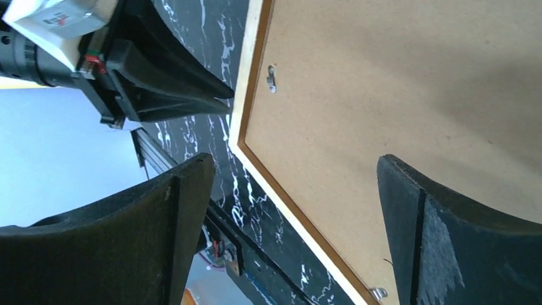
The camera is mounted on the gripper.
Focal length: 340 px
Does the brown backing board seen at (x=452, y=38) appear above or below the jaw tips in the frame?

Above.

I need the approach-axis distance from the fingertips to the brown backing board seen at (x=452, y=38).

Around 2.0 inches.

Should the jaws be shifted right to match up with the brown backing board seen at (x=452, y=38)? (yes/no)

Yes.

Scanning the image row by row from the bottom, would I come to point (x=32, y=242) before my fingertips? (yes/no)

Yes.

